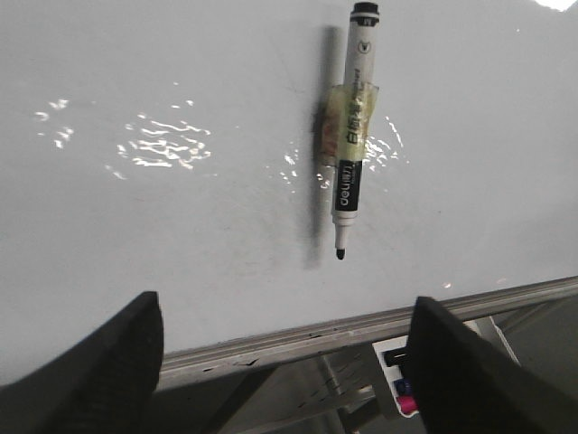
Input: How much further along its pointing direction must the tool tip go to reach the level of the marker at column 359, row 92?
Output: 0.134 meters
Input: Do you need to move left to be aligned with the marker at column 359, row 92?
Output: no
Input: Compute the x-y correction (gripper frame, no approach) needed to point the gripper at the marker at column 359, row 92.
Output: right: 0.038 meters and up: 0.043 meters
